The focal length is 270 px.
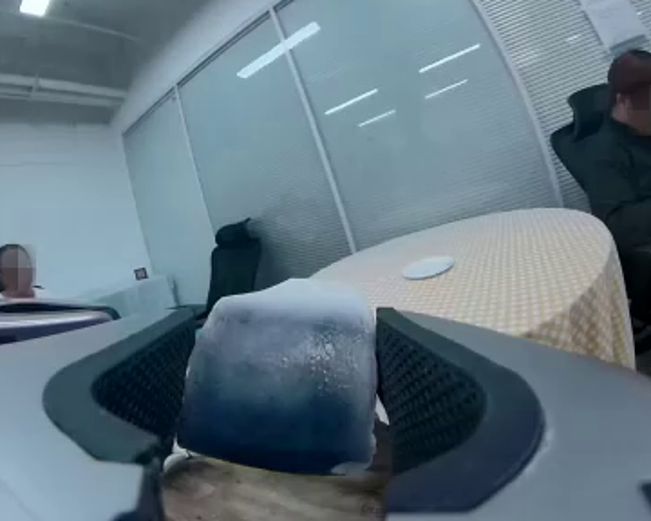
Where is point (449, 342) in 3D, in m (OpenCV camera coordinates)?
(0.034, 0.024, 0.076)

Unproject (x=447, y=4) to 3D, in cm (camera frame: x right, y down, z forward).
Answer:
(69.4, -122.5, 96.1)

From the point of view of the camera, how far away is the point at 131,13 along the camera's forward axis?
156.7 centimetres

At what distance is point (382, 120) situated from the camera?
4.307 feet

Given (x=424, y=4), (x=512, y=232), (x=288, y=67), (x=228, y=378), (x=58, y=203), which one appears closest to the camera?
(x=228, y=378)

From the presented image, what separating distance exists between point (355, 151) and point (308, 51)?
2.253 feet

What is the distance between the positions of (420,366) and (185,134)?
91.84 inches

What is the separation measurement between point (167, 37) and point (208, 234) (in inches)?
72.58

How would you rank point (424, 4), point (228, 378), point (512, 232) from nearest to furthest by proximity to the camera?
point (228, 378) < point (512, 232) < point (424, 4)

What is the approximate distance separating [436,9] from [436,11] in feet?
0.038

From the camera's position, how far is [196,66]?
1588 mm

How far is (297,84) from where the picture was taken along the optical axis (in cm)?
139.1

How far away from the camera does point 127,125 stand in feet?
6.894

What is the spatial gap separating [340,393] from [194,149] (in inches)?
87.20

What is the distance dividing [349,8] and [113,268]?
9.619 ft

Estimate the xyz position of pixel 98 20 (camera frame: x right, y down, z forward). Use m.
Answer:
(-2.290, -2.282, 1.457)

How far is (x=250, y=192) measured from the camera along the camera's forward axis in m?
1.764

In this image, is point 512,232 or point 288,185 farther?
point 288,185

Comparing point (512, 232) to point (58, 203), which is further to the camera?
point (58, 203)

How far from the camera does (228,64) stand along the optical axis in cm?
150.8

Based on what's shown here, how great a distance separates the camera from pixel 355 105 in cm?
133.4

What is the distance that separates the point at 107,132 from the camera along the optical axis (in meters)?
2.139
